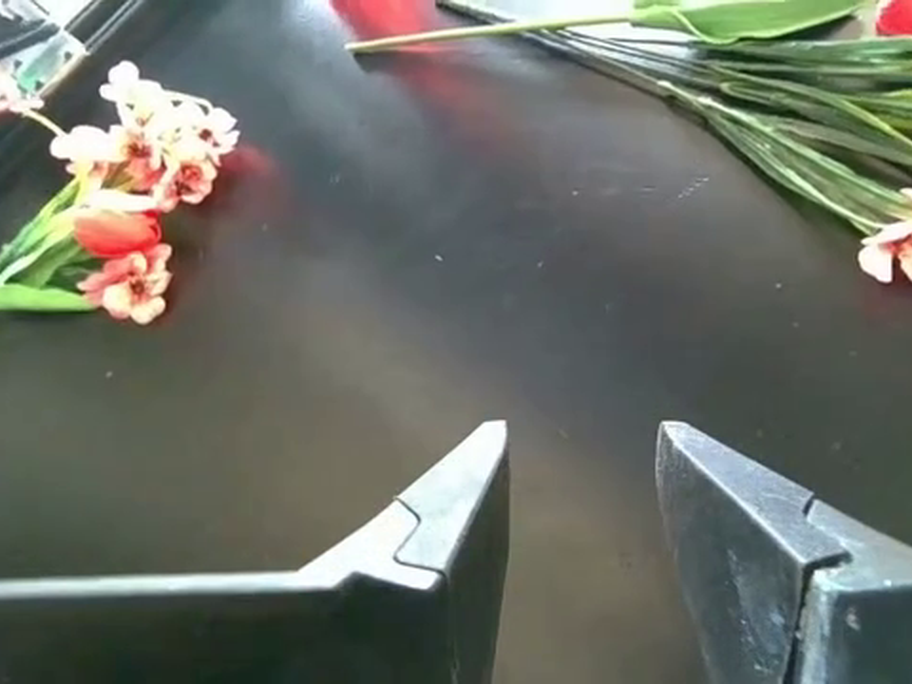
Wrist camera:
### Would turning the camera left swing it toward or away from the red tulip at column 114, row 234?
Toward

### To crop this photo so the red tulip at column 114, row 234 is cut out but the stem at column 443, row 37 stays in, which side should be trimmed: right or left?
Left

